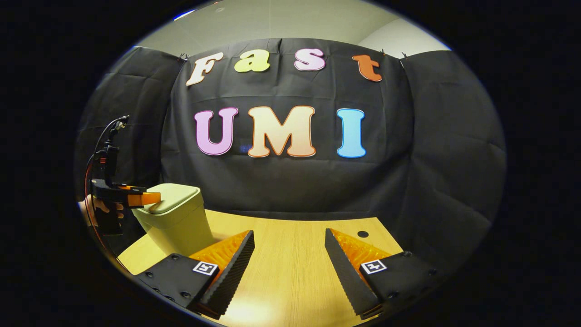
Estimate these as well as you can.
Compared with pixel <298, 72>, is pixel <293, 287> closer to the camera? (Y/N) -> Y
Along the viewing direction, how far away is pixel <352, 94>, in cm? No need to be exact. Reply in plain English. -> Close to 65 centimeters.
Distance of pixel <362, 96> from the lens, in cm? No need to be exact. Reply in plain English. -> 64 centimeters from the camera.
